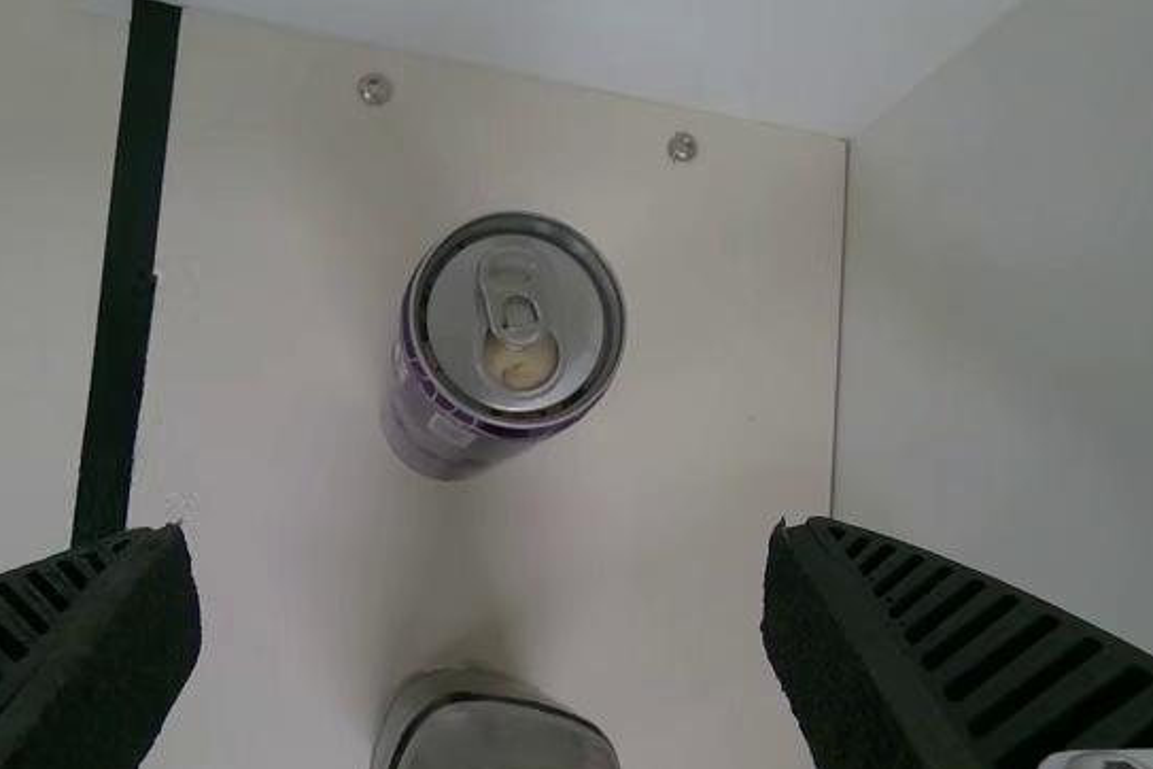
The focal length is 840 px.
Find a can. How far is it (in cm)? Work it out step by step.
Pixel: (508, 345)
Edges: (399, 329), (614, 372)
Span in pixels = √((614 - 399)² + (372 - 329)²) = 219 px
Real span ≈ 5.4 cm
Distance = focal length · real span / span in pixels = 840 · 5.4 / 219 = 20.7 cm
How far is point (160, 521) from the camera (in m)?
0.323
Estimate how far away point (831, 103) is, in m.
0.372
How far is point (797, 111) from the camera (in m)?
0.381
